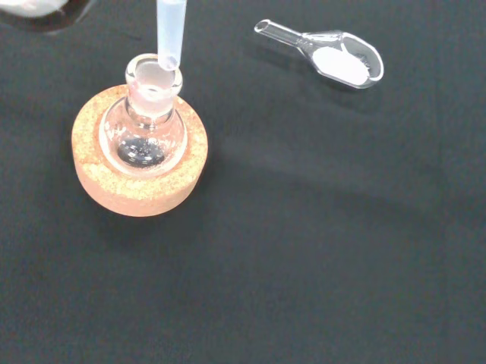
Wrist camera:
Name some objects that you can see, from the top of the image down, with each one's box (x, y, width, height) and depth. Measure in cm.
glass weighing funnel: [254, 20, 130, 69]; 37.2 cm
white powder: [312, 47, 57, 38]; 37.1 cm
round bottom glass flask: [99, 54, 89, 124]; 25.3 cm

